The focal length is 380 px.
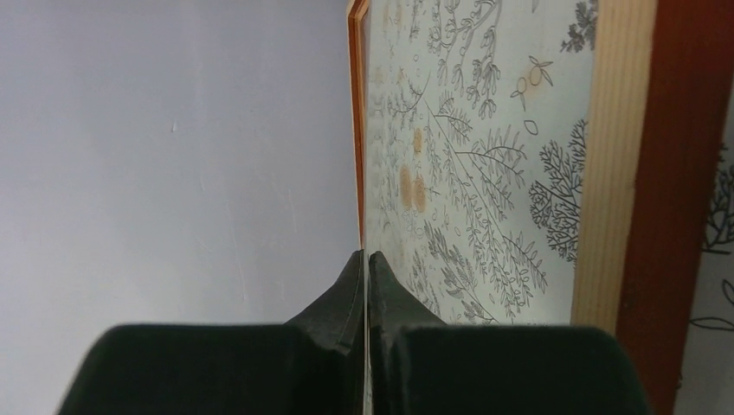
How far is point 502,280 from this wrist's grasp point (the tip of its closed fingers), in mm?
63

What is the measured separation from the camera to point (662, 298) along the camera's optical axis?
0.267 ft

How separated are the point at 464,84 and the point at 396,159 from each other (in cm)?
15.7

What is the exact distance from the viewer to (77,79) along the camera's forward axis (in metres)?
0.506

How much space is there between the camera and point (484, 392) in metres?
0.030

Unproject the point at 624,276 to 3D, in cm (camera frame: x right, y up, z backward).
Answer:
(5.7, -1.4, -8.3)

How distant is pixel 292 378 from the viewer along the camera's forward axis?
0.031 metres

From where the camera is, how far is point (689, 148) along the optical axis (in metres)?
0.074

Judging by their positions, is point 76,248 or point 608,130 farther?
point 76,248

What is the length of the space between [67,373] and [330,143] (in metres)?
0.612

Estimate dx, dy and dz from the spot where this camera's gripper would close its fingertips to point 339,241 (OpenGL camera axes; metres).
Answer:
(-0.053, -0.034, -0.502)

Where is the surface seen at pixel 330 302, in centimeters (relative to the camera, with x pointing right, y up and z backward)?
(-1.0, -2.2, -9.1)

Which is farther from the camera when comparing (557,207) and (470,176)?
(470,176)

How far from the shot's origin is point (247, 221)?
0.615 m

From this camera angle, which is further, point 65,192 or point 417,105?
point 65,192

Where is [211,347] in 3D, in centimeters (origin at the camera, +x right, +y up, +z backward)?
(-1.4, -1.2, -3.3)

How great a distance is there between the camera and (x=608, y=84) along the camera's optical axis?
82mm

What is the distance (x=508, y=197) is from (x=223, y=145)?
1.668 feet

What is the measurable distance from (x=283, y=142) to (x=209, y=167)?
12.0cm

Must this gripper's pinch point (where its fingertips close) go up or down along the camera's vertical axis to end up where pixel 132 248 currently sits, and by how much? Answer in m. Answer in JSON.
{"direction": "down", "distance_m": 0.041}

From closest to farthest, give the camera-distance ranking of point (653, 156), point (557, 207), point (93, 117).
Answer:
point (653, 156)
point (557, 207)
point (93, 117)

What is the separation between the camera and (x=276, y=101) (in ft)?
1.837

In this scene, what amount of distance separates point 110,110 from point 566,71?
0.603 metres

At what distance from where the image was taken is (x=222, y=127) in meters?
0.560

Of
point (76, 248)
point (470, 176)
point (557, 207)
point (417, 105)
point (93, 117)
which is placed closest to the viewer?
point (557, 207)

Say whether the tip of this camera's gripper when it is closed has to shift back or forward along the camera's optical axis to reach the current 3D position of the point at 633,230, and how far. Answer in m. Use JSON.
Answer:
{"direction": "back", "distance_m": 0.068}

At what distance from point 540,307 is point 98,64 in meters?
0.616
